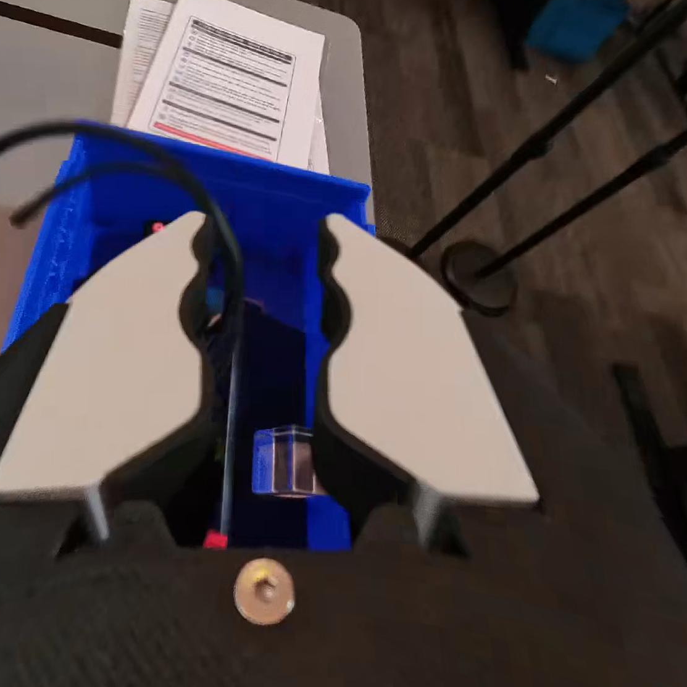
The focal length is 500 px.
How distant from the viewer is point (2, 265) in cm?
32.2

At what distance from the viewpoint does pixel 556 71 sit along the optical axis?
219.6 centimetres

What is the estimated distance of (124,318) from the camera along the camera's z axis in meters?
0.09

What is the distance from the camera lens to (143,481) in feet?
0.22

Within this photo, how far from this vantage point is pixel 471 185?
66.35 inches

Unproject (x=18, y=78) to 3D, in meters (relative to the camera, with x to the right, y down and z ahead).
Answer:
(-0.291, -0.236, 0.366)

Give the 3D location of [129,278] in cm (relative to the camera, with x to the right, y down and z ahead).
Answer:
(-4.4, -1.4, 9.5)

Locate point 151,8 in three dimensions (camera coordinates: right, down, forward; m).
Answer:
(-0.208, -0.365, 0.454)

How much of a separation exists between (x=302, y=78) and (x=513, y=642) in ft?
1.86

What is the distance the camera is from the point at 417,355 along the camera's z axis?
0.296ft

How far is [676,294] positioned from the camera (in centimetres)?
192.3

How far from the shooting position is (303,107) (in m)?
0.50

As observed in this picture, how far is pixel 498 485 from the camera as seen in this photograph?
0.243 feet
